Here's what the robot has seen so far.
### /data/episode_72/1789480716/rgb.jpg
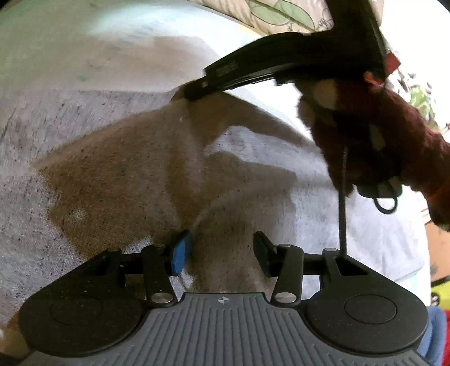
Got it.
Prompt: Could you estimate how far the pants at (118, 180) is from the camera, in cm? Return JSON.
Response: {"estimate_cm": 13.9}

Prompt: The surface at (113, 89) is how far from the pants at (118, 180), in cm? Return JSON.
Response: {"estimate_cm": 10.1}

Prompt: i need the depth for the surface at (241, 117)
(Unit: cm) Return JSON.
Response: {"estimate_cm": 22.8}

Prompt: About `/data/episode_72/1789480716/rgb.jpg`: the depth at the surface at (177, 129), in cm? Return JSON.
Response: {"estimate_cm": 18.0}

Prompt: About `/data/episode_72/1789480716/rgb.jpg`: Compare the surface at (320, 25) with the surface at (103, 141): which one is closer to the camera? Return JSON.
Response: {"estimate": "surface at (103, 141)"}

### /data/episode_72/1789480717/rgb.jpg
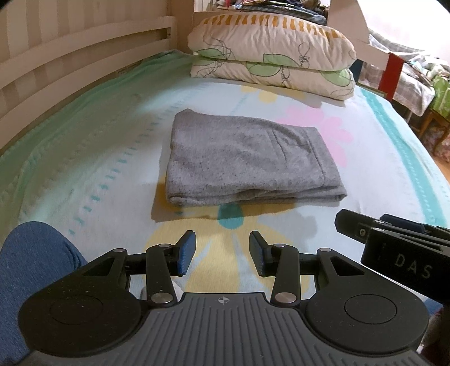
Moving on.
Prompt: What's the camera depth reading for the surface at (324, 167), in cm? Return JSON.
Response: {"estimate_cm": 31.7}

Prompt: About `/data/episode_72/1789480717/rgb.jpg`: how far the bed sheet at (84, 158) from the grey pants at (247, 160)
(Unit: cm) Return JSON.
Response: {"estimate_cm": 34.4}

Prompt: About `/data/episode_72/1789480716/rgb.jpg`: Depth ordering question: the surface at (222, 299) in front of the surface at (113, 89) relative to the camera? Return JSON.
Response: {"estimate": true}

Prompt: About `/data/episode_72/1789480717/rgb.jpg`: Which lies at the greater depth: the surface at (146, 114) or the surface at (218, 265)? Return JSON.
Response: {"estimate": "surface at (146, 114)"}

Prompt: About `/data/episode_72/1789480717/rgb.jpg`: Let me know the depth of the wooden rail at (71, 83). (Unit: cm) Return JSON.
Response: {"estimate_cm": 51.9}

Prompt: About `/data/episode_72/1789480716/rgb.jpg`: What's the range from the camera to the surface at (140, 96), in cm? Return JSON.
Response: {"estimate_cm": 17.8}

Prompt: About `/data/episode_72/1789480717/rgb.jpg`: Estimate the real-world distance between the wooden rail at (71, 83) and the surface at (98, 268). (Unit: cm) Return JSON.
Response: {"estimate_cm": 76.8}

